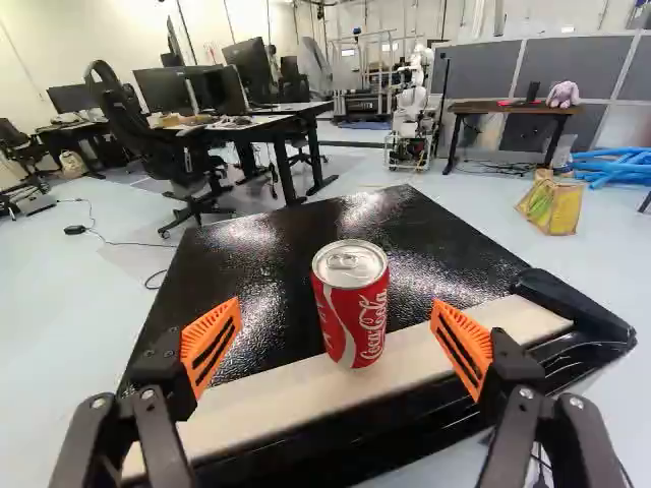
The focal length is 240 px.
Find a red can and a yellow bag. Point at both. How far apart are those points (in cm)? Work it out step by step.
Red can: at (349, 275), depth ≈ 16.8 cm
Yellow bag: at (550, 205), depth ≈ 163.6 cm
Difference in the image plane ≈ 150.3 cm
Depth difference = 163.6 - 16.8 = 146.8 cm
Total distance = √(difference in the image plane² + depth difference²) = √(150.3² + 146.8²) = 210.1 cm
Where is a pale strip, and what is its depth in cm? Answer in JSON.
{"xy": [254, 407], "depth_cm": 20.8}
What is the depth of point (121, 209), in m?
2.609
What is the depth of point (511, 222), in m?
1.840
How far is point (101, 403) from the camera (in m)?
0.101
